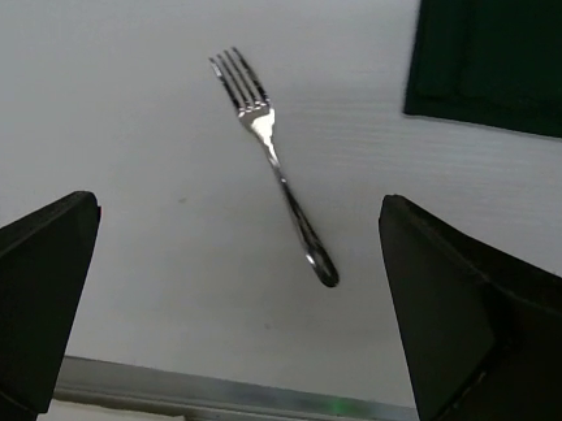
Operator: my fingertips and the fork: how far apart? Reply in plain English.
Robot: 183 millimetres, roughly.
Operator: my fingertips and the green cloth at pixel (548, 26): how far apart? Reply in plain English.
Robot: 214 millimetres, roughly.
